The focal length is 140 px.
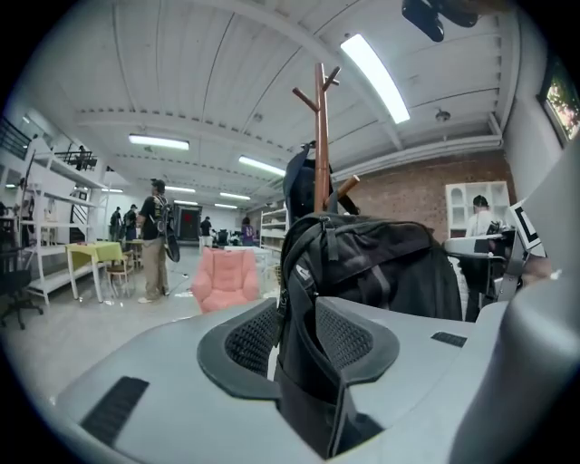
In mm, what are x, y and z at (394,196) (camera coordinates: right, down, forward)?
(1960, -684, 2259)

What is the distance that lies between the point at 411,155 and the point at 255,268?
3.010 m

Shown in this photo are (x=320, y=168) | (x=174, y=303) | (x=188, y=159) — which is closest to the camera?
(x=320, y=168)

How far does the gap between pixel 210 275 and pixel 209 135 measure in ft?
7.606

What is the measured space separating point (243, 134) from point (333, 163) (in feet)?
7.072

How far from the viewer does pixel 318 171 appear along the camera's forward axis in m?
0.303

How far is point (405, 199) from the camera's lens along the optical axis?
209.4 centimetres

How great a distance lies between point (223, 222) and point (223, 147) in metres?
3.162

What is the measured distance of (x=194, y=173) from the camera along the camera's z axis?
366.4 centimetres

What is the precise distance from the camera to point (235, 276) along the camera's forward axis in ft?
4.894

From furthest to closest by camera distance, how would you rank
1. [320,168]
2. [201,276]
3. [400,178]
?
[400,178], [201,276], [320,168]

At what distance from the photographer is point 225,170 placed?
12.235ft

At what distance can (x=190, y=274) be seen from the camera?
2.837 metres

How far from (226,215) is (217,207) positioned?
0.455 metres

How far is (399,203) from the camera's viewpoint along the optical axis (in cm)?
219.3

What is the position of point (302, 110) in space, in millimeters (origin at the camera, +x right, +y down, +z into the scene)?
(133, -1813, 1647)

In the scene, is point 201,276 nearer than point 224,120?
Yes

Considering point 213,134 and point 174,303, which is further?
point 213,134

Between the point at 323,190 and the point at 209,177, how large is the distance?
4.980 m

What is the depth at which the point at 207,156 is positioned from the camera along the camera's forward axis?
2.871m

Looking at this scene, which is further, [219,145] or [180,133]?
[219,145]

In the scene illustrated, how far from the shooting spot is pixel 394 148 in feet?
6.904

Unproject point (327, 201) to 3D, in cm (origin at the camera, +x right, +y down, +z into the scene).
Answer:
(7.3, -6.4, 28.5)
